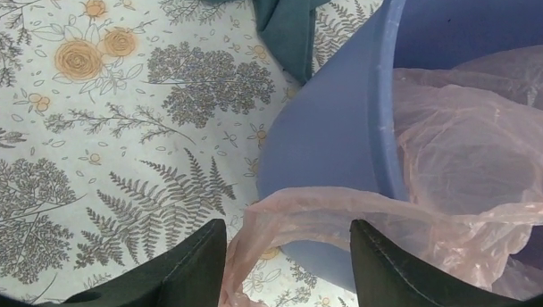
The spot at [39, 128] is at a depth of 35.2 cm.
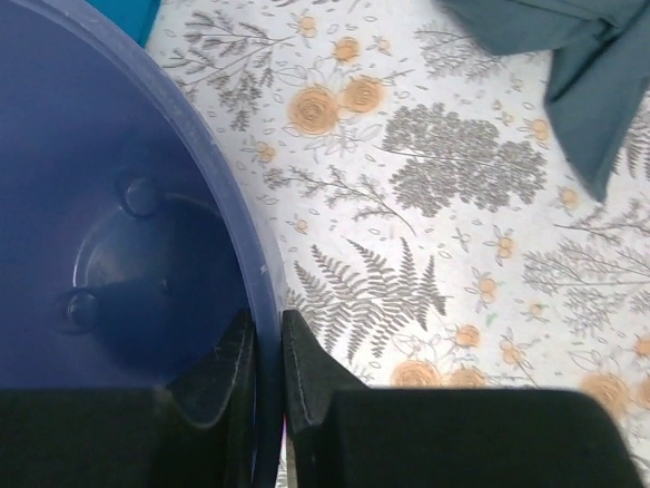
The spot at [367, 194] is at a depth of 39.3 cm.
